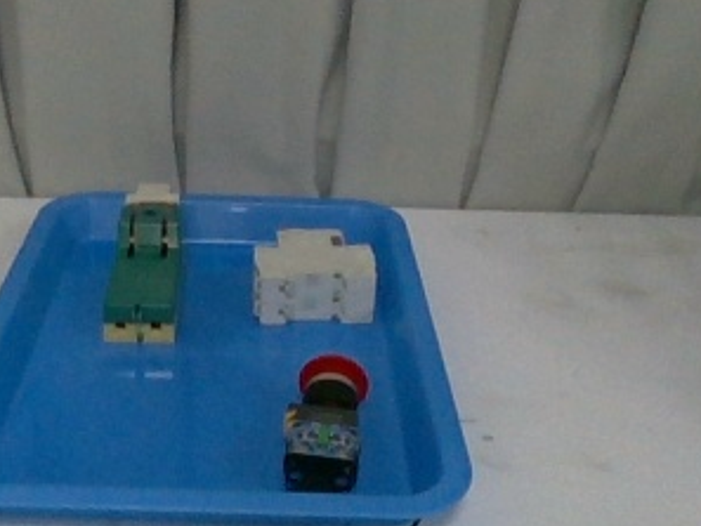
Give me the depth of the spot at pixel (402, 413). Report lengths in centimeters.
52.5 cm.
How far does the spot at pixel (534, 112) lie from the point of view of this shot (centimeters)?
72.7 cm.
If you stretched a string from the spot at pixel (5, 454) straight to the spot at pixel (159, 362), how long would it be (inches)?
4.5 in.
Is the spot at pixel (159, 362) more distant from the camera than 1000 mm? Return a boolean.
False
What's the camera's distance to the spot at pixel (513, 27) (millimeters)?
688 mm.
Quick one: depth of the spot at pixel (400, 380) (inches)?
21.6 in.
